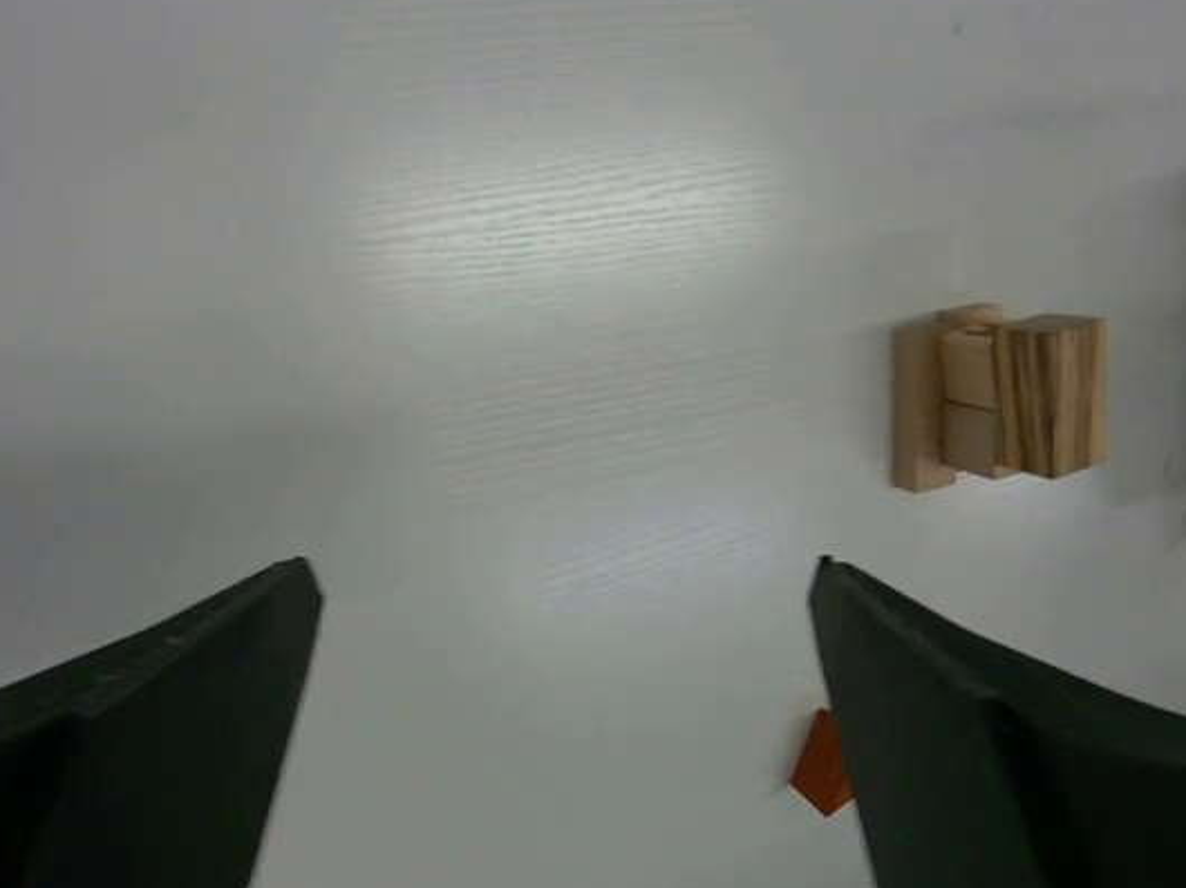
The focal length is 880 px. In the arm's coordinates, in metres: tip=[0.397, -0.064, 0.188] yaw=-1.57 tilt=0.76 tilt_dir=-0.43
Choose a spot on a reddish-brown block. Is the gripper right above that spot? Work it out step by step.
Reddish-brown block: at (822, 777)
Going straight down, the gripper lands at: (391, 435)
Gap right in the picture ≈ 0.190 m
Gap up in the picture ≈ -0.174 m
Picture right, in the arm's axes = (cos(yaw), sin(yaw)) = (cos(-1.57), sin(-1.57)) = (0.001, -1.000)
Picture up, in the arm's axes = (-sin(yaw), cos(yaw)) = (1.000, 0.001)
Move = gap right × picture right + gap up × picture up = 0.190 × (0.001, -1.000) + (-0.174) × (1.000, 0.001) = (-0.174, -0.190) m
New position = tip + move = (0.397, -0.064) + (-0.174, -0.190) = (0.223, -0.254) m
Length of the move = √((-0.174)² + (-0.190)²) = 0.258 m
Lined up (within 0.02 m)? 0.258 ≥ 0.02, so no
